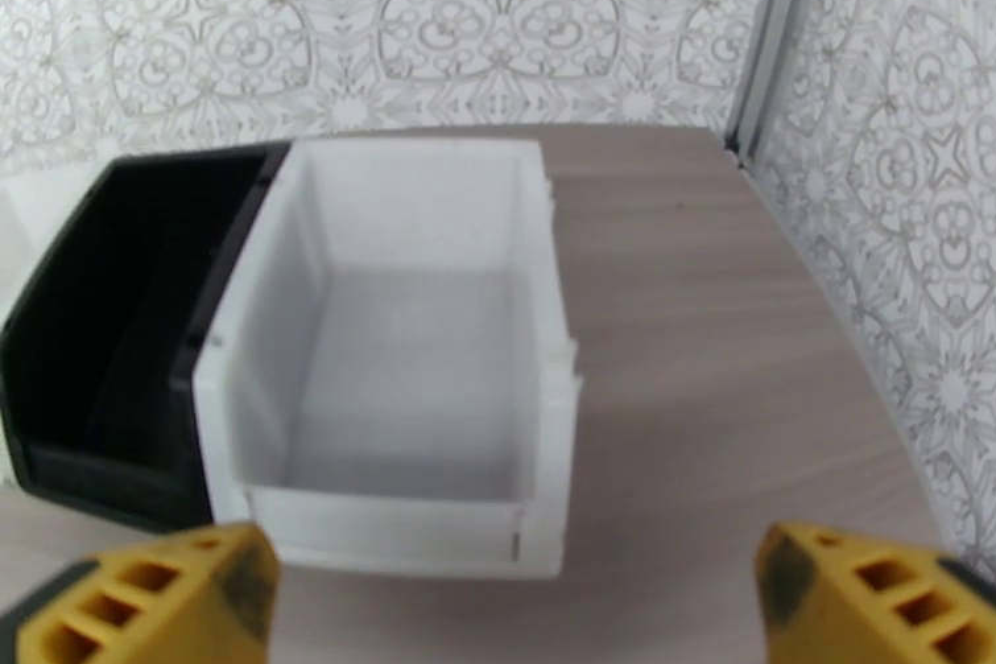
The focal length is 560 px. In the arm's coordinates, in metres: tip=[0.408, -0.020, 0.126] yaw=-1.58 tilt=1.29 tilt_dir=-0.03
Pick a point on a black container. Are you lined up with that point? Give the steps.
Black container: at (107, 320)
Where the gripper would land if lowered straight down: (520, 651)
Offset right in the picture ≈ -0.222 m
Offset up in the picture ≈ 0.125 m
Picture right, in the arm's axes = (cos(yaw), sin(yaw)) = (cos(-1.58), sin(-1.58)) = (-0.009, -1.000)
Picture up, in the arm's axes = (-sin(yaw), cos(yaw)) = (1.000, -0.009)
Move = offset right · picture right + offset up · picture up = -0.222 · (-0.009, -1.000) + 0.125 · (1.000, -0.009) = (0.127, 0.221) m
Goal = tip + move = (0.408, -0.020) + (0.127, 0.221) = (0.535, 0.201) m
Distance to move = √(0.127² + 0.221²) = 0.255 m
Lined up (within 0.02 m)? 0.255 ≥ 0.02, so no
